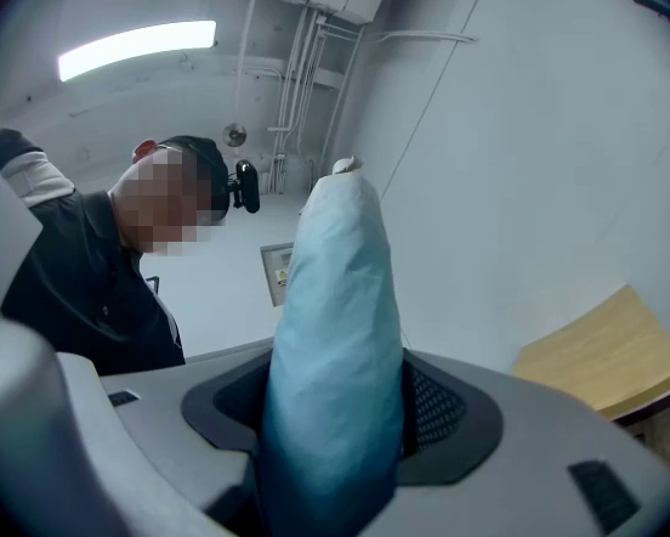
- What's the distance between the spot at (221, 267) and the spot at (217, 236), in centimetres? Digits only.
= 35.4
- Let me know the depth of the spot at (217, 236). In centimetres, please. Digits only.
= 145.2
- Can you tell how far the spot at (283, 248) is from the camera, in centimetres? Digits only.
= 161.0
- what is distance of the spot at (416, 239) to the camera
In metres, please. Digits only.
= 1.228
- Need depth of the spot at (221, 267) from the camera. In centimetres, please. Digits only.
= 129.5
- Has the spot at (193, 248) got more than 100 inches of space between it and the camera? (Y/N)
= N
